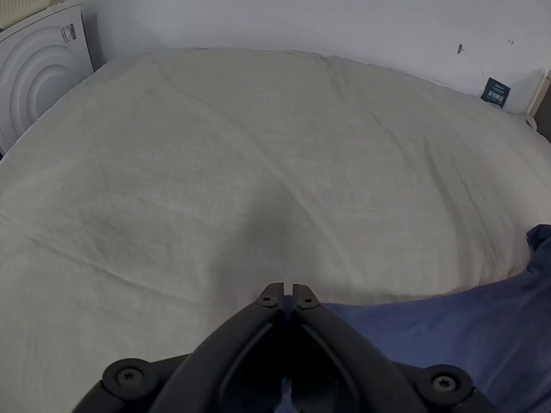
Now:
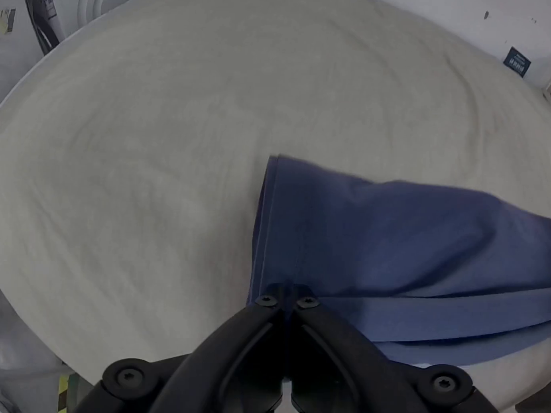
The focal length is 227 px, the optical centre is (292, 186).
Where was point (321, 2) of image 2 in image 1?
[256, 99]
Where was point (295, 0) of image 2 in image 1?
[220, 105]
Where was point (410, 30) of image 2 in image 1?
[376, 114]
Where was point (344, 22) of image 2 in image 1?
[280, 149]
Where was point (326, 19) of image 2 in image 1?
[254, 151]
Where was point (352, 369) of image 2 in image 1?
on the gripper
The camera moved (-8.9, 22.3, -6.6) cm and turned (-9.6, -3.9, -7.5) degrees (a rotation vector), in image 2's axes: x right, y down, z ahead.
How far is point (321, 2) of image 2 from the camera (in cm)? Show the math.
In image 1: (256, 99)
Lens distortion: too large to triangulate
Depth by eye ~ 44.9 cm
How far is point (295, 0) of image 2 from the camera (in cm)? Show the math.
In image 1: (220, 105)
Lens distortion: too large to triangulate
Depth by eye ~ 43.2 cm
